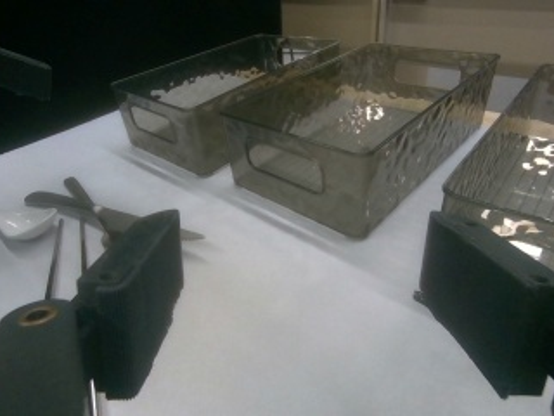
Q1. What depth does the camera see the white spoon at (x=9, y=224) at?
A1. 13.5 inches

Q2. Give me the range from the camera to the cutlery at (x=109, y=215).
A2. 13.6 inches

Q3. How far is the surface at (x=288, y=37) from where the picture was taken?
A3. 21.8 inches

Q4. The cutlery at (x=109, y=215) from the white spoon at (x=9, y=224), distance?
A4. 3.8 inches

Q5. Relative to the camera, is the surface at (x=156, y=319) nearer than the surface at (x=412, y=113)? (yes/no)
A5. yes

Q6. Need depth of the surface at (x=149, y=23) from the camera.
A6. 38.0 inches

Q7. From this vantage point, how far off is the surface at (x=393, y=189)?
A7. 11.9 inches

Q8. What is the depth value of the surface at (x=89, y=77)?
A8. 33.5 inches

